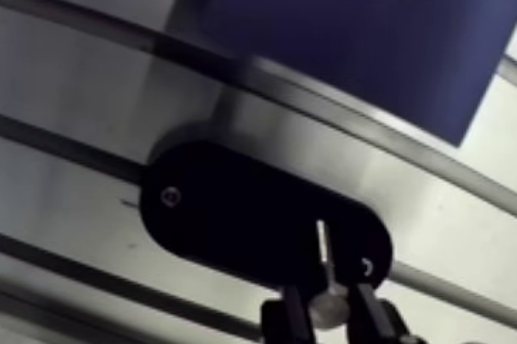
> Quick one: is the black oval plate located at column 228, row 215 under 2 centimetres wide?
no
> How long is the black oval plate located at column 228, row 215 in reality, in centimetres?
around 10.5 centimetres
